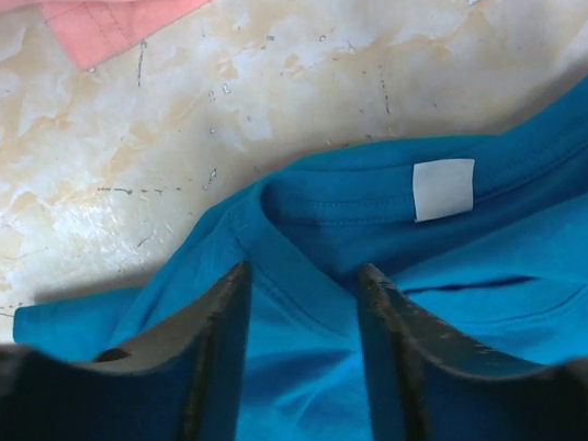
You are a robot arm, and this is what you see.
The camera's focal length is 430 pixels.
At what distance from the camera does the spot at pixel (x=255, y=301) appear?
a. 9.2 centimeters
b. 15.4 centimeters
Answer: b
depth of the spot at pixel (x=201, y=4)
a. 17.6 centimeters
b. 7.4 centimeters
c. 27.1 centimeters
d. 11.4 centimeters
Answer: a
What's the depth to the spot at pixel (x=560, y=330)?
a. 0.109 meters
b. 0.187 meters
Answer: b
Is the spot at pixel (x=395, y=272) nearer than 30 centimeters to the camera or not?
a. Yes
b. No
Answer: a
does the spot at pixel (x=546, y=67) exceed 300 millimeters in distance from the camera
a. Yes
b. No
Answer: b
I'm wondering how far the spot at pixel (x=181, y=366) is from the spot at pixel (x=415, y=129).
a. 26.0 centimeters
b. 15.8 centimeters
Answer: b
